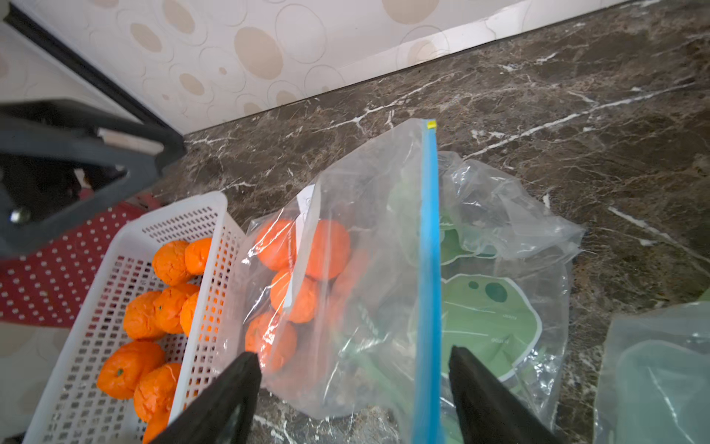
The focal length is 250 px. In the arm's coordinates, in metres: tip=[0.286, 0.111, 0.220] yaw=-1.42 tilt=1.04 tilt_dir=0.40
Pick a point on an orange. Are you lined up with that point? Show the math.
Orange: pixel (139, 356)
Spot straight below the gripper: (431, 370)
Error right in the picture ≈ -0.394 m
Error up in the picture ≈ 0.014 m
Picture right, in the arm's axes = (cos(yaw), sin(yaw)) = (cos(-1.42), sin(-1.42)) = (0.150, -0.989)
Picture up, in the arm's axes = (-sin(yaw), cos(yaw)) = (0.989, 0.150)
Move = error right × picture right + error up × picture up = -0.394 × (0.150, -0.989) + 0.014 × (0.989, 0.150) = (-0.045, 0.392) m
New position = tip + move = (0.286, 0.111) + (-0.045, 0.392) = (0.241, 0.503) m
Distance to move = √((-0.045)² + 0.392²) = 0.395 m
Lined up (within 0.02 m)? 0.395 ≥ 0.02, so no
